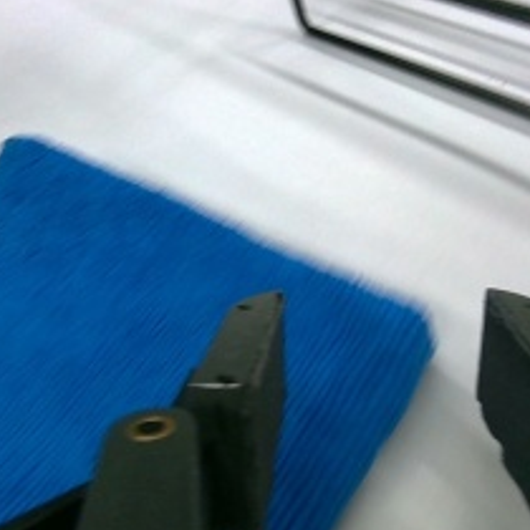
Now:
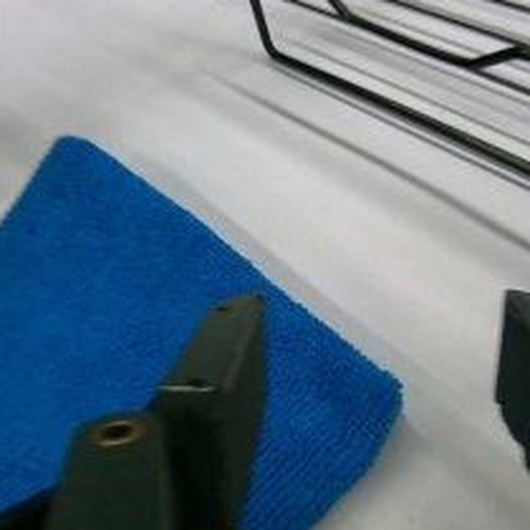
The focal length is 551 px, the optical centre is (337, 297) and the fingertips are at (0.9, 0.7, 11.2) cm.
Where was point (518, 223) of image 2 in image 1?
out of view
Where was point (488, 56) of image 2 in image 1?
out of view
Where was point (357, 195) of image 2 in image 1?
[415, 180]
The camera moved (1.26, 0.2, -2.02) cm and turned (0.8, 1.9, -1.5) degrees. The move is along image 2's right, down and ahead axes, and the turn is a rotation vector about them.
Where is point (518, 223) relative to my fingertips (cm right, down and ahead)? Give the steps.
Same point in image 1: out of view, so can't triangulate
Estimated depth ≈ 17.7 cm
Right of the camera = (x − centre x) × depth ÷ focal length = (518 − 337) × 17.7 ÷ 551 = 5.8 cm
Down from the camera = (y − centre y) × depth ÷ focal length = (223 − 297) × 17.7 ÷ 551 = -2.4 cm
Offset = (right, down, depth) − fingertips = (5.8, -2.4, 17.7) − (0.9, 0.7, 11.2) = (4.9, -3.1, 6.5) cm
Would closing now pinch that exact spot? no
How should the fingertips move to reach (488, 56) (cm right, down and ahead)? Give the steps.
Same point in image 1: out of view, so can't triangulate
Estimated depth ≈ 14.3 cm
Right of the camera = (x − centre x) × depth ÷ focal length = (488 − 337) × 14.3 ÷ 551 = 3.9 cm
Down from the camera = (y − centre y) × depth ÷ focal length = (56 − 297) × 14.3 ÷ 551 = -6.3 cm
Offset = (right, down, depth) − fingertips = (3.9, -6.3, 14.3) − (0.9, 0.7, 11.2) = (3.0, -7.0, 3.1) cm
Would closing now pinch that exact spot? no
